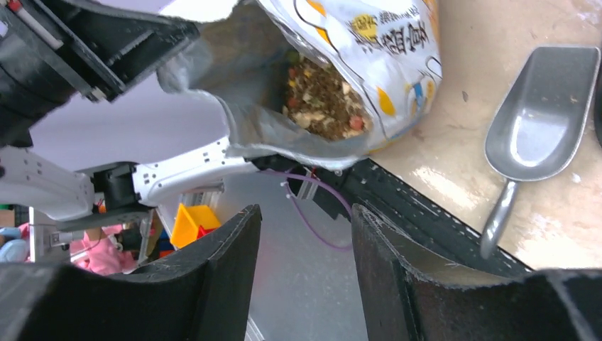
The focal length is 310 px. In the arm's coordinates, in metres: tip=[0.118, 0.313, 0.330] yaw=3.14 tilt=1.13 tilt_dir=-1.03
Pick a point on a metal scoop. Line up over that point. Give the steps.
Metal scoop: at (538, 124)
Where the gripper would land: (494, 210)
Error right in the picture ≈ 0.040 m
Error up in the picture ≈ 0.095 m
Picture right, in the arm's axes = (cos(yaw), sin(yaw)) = (cos(3.14), sin(3.14)) = (-1.000, 0.002)
Picture up, in the arm's axes = (-sin(yaw), cos(yaw)) = (-0.002, -1.000)
Move = error right × picture right + error up × picture up = 0.040 × (-1.000, 0.002) + 0.095 × (-0.002, -1.000) = (-0.040, -0.095) m
Goal = tip + move = (0.118, 0.313) + (-0.040, -0.095) = (0.078, 0.218) m
Length of the move = √((-0.040)² + (-0.095)²) = 0.103 m
Lined up before moving (within 0.02 m)? 0.103 ≥ 0.02, so no
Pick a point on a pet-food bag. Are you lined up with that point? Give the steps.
Pet-food bag: at (268, 60)
Where the gripper would land: (494, 210)
Error right in the picture ≈ -0.182 m
Error up in the picture ≈ 0.179 m
Picture right, in the arm's axes = (cos(yaw), sin(yaw)) = (cos(3.14), sin(3.14)) = (-1.000, 0.002)
Picture up, in the arm's axes = (-sin(yaw), cos(yaw)) = (-0.002, -1.000)
Move = error right × picture right + error up × picture up = -0.182 × (-1.000, 0.002) + 0.179 × (-0.002, -1.000) = (0.182, -0.179) m
Goal = tip + move = (0.118, 0.313) + (0.182, -0.179) = (0.300, 0.134) m
Length of the move = √(0.182² + (-0.179)²) = 0.255 m
Lined up (within 0.02 m)? 0.255 ≥ 0.02, so no
